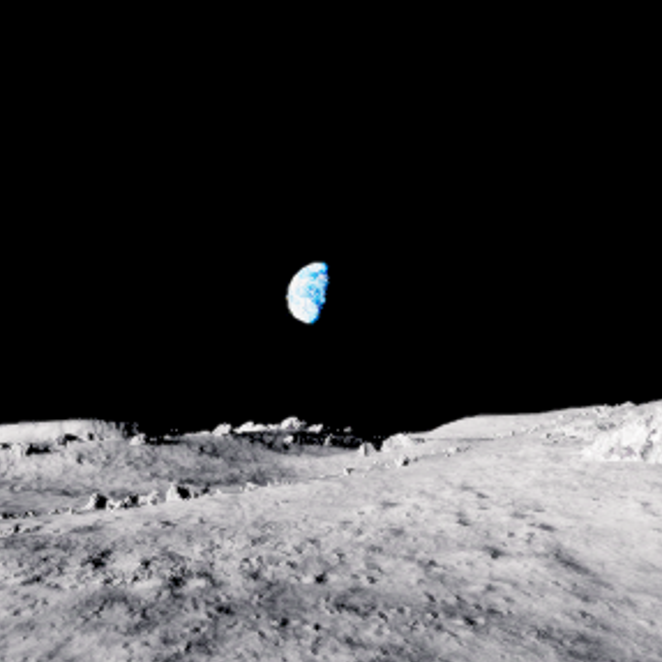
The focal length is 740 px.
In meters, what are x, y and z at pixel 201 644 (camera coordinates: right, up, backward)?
(-2.34, -5.74, -12.70)

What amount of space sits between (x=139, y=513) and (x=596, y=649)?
100ft

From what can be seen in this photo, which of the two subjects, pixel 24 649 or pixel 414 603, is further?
pixel 414 603

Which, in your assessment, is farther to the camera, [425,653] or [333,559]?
[333,559]

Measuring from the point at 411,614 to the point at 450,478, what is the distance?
17880 millimetres

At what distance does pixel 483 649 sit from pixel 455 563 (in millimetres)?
5863

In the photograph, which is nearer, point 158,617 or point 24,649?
point 24,649

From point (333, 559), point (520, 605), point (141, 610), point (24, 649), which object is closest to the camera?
point (24, 649)

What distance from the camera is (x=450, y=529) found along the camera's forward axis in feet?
72.7

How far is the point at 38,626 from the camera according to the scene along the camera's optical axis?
14.3 metres

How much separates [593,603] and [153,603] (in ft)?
30.3

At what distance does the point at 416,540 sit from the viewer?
69.1ft

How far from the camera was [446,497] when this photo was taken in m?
27.7

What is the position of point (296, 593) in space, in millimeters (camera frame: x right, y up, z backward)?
(-800, -6015, -16053)

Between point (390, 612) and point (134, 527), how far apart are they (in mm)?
20019

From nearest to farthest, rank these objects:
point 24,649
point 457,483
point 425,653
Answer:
point 425,653, point 24,649, point 457,483

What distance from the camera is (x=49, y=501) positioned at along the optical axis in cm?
7504

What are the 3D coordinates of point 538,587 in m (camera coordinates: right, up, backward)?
(4.29, -5.45, -15.27)

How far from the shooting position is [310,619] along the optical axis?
556 inches

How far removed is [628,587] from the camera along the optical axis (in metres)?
14.8

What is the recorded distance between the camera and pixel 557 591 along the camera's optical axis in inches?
585

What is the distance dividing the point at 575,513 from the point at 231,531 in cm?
1205

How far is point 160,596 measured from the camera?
54.3ft
